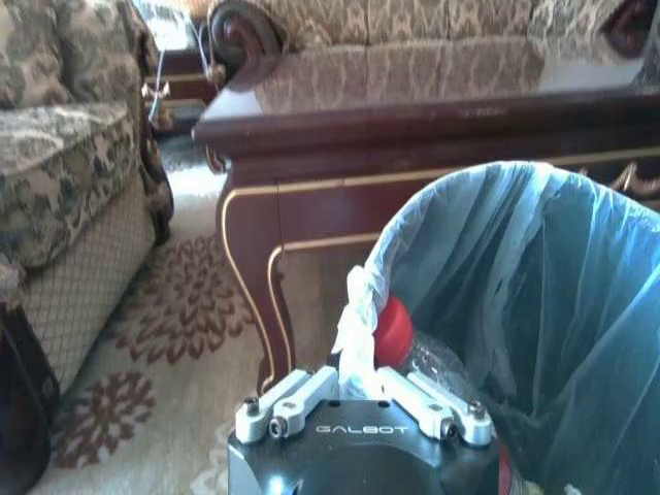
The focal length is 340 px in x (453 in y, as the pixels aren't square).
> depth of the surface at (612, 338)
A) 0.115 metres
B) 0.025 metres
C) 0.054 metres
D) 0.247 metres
D) 0.247 metres
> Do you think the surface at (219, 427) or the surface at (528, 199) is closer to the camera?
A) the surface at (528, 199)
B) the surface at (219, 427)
A) the surface at (528, 199)
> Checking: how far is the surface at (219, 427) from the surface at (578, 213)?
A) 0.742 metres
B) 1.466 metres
A) 0.742 metres
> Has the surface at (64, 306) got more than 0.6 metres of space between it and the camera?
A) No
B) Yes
B) Yes
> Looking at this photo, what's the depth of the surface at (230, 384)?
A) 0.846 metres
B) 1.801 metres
A) 0.846 metres
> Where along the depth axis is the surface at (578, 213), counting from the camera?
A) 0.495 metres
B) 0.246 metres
B) 0.246 metres
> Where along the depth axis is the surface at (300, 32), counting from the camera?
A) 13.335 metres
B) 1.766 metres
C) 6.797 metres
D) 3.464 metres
B) 1.766 metres
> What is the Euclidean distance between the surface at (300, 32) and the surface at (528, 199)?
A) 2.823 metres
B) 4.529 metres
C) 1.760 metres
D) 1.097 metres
C) 1.760 metres
